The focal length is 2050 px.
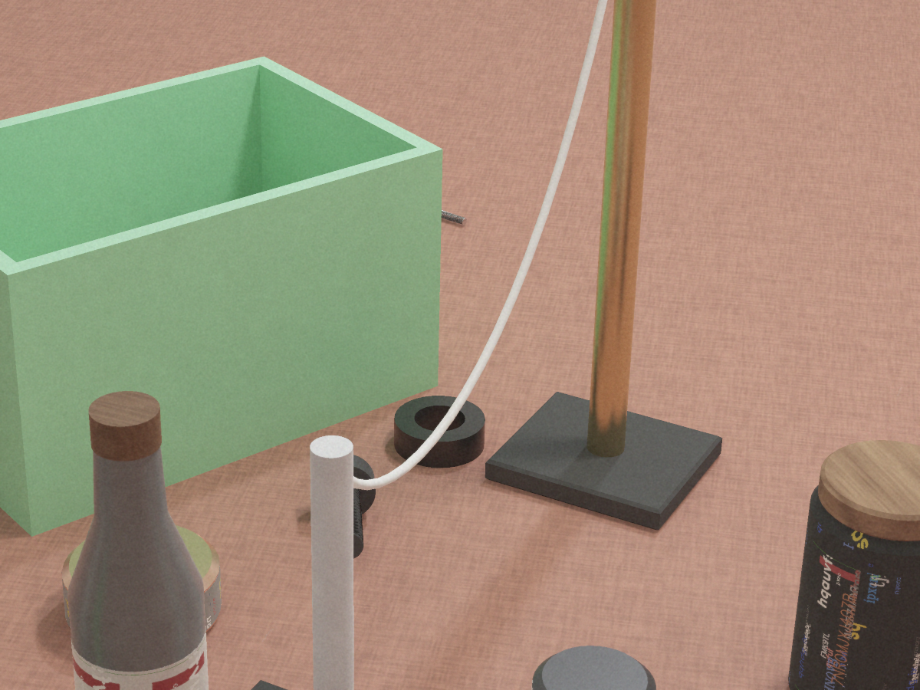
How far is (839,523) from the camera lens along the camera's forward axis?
1002 millimetres

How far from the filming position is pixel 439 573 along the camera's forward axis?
3.829 feet

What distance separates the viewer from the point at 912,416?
133.6 cm

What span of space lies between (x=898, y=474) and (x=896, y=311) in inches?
18.58

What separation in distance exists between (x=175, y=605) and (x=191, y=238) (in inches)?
13.29

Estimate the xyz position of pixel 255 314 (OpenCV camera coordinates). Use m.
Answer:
(-0.123, -0.018, 1.233)

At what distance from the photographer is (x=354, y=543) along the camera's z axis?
1155 millimetres

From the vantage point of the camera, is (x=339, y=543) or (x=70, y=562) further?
(x=70, y=562)

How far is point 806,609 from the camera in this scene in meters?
1.036

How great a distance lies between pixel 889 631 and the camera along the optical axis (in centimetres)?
100.8

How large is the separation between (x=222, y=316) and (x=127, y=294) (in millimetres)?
71

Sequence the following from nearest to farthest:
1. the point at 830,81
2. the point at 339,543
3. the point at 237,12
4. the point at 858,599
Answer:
1. the point at 339,543
2. the point at 858,599
3. the point at 830,81
4. the point at 237,12

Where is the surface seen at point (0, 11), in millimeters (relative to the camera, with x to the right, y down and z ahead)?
(-446, -324, 1984)

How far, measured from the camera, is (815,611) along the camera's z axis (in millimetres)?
1028

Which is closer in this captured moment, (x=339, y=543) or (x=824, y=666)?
(x=339, y=543)

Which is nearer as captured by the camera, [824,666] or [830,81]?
[824,666]

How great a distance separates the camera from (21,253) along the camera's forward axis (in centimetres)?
133.7

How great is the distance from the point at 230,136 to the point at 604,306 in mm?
337

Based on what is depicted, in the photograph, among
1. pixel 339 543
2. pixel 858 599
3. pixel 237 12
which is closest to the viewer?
pixel 339 543

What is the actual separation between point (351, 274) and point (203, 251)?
0.115m

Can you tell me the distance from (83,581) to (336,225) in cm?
40.5

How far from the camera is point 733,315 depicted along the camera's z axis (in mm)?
1456

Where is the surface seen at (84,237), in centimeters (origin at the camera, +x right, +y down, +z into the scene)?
(-25.0, -7.2, 136.3)
